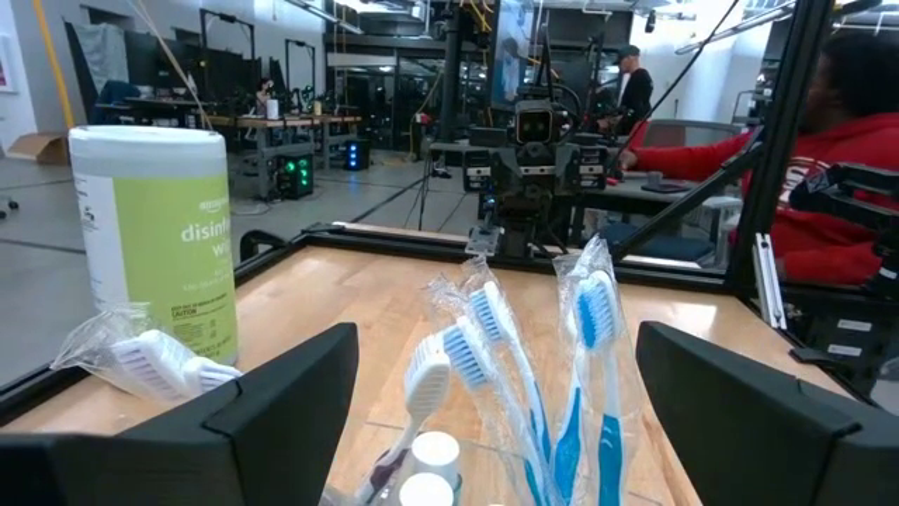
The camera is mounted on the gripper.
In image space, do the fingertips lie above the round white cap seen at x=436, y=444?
yep

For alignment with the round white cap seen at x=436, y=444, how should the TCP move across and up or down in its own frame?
left by 0.018 m / down by 0.100 m

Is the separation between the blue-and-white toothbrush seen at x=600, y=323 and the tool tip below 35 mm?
nope

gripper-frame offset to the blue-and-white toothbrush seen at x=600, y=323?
right by 0.047 m / down by 0.029 m / forward by 0.061 m

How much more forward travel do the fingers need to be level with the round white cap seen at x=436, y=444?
0.074 m

